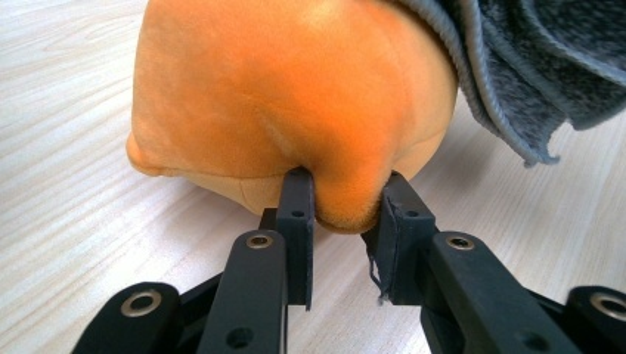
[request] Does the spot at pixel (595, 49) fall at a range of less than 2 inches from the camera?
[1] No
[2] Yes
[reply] 1
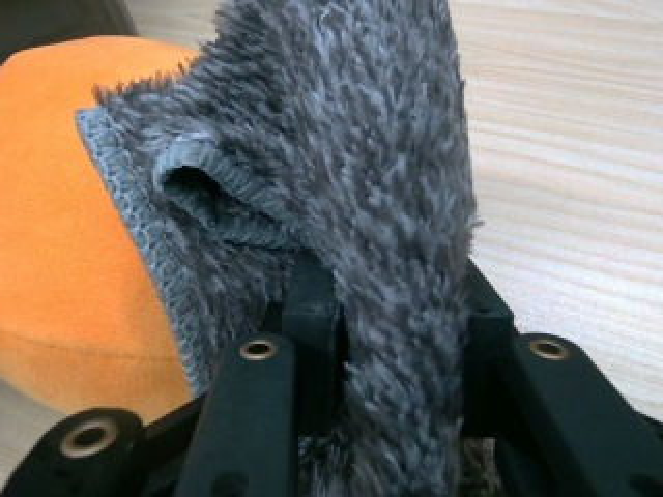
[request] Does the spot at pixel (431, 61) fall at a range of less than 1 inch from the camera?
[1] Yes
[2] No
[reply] 2
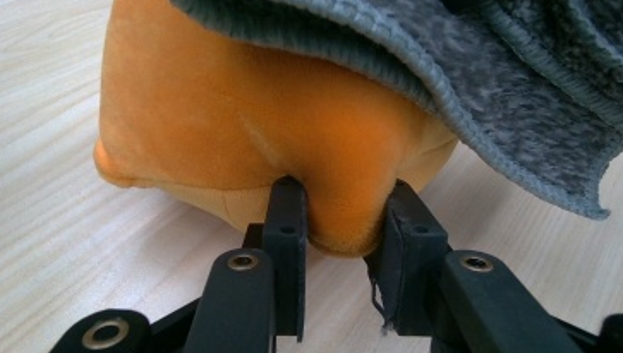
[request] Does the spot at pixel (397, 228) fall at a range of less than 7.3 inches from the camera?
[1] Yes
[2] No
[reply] 1
